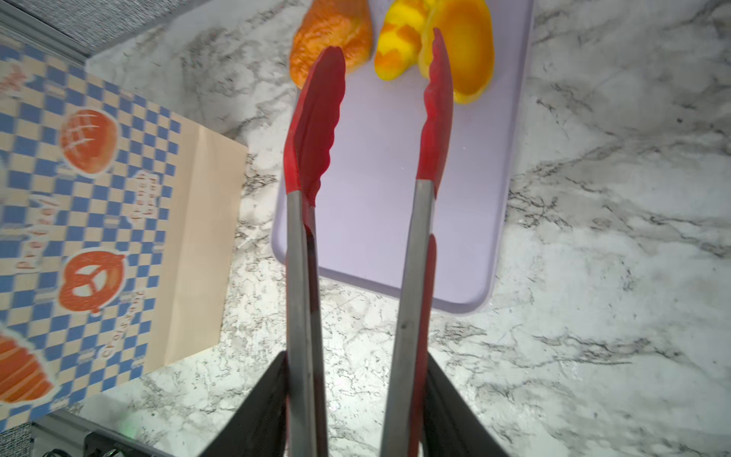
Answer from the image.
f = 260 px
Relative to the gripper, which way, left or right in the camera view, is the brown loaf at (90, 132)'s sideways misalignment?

left

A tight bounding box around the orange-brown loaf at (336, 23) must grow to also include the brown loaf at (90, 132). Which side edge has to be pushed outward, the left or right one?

left

